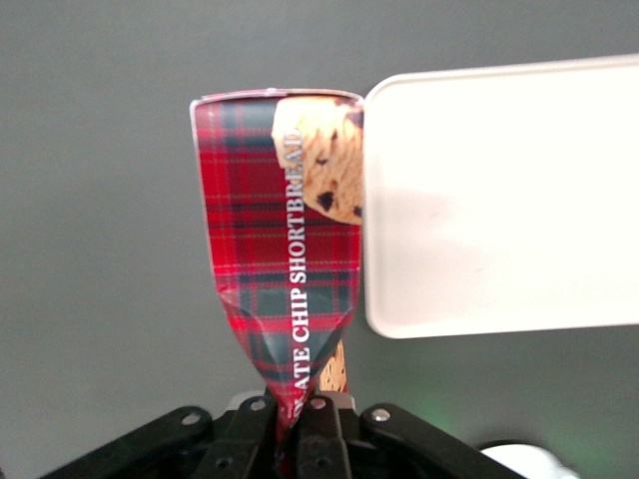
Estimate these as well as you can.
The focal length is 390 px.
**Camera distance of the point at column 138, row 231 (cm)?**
37.3

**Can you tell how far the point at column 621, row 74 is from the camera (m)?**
0.329

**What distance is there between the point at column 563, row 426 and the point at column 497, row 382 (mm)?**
114

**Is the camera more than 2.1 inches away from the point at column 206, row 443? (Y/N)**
Y

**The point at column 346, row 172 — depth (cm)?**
9.7

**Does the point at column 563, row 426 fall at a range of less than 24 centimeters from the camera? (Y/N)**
N

